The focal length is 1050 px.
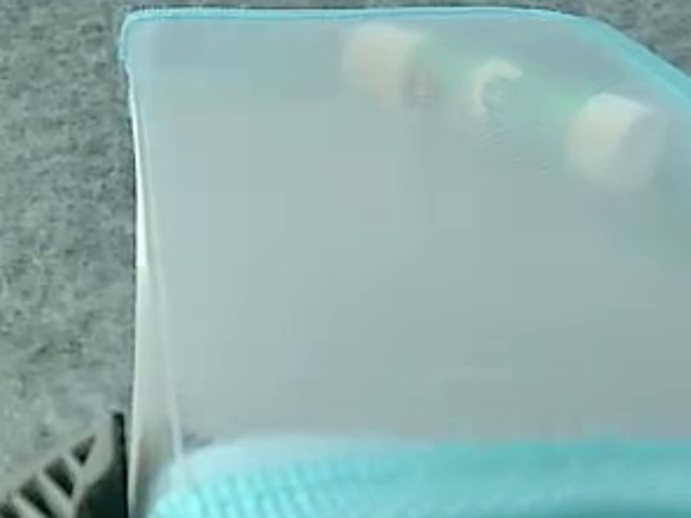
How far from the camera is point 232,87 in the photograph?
258 millimetres

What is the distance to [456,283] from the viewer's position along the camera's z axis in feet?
0.715

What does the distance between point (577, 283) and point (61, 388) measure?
0.368 feet

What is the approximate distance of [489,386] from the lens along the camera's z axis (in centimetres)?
20.0

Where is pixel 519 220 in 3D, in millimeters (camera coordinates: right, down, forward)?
(37, -8, 233)

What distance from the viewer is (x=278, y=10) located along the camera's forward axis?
30.2cm

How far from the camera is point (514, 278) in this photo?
0.221 metres

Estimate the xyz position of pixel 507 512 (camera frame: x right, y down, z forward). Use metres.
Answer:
(0.016, 0.025, 0.106)

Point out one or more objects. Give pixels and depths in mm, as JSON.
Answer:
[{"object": "pouch", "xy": [435, 269], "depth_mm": 219}]

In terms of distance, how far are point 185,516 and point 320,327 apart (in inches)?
3.99

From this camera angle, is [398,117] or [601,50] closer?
[398,117]

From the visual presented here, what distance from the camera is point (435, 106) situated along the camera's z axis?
10.18 inches

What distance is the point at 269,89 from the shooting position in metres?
0.257

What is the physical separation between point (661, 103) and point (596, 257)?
0.053 meters

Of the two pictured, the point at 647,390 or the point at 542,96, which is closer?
the point at 647,390

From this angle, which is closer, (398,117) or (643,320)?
(643,320)

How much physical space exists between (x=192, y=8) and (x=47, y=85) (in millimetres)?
47

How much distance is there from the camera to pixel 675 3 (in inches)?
12.14
